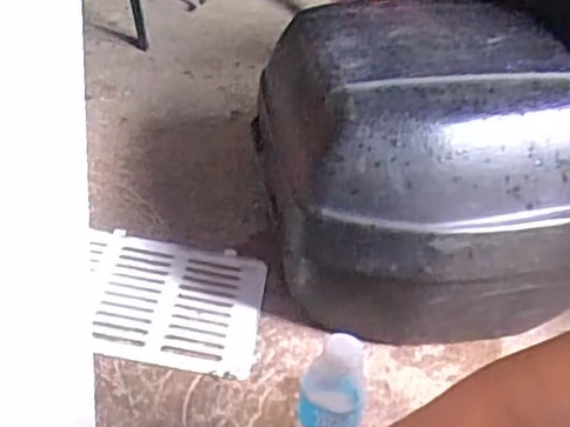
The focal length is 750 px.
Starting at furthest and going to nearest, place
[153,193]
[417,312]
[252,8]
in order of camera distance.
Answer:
1. [252,8]
2. [153,193]
3. [417,312]

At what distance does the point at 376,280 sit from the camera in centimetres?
77.0

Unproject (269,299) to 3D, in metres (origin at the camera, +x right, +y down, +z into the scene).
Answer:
(-0.020, 0.104, 0.915)

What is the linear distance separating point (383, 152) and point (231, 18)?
0.966m

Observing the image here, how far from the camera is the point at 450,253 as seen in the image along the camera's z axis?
29.81 inches

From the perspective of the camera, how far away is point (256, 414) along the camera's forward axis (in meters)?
0.789

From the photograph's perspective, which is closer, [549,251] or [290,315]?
[549,251]

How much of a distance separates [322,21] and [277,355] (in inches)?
15.12

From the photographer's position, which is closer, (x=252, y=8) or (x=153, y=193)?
(x=153, y=193)

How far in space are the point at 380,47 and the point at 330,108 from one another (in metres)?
0.115

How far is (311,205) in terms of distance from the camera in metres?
0.762

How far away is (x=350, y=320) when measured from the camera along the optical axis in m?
0.830

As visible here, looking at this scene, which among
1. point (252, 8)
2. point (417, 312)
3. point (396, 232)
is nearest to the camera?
point (396, 232)

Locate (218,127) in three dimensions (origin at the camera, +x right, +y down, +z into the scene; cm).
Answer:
(-11.1, -14.3, 125.1)

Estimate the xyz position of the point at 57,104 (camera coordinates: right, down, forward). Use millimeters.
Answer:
(-313, -152, 1009)

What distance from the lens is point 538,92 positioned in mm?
781

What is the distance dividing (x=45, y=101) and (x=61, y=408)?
45.8cm

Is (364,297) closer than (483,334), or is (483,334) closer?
(364,297)

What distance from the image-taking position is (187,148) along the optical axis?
46.80 inches

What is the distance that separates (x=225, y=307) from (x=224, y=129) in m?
0.425

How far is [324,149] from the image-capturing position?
0.747 meters

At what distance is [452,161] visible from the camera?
0.735 m

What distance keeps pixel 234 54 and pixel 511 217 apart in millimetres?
806
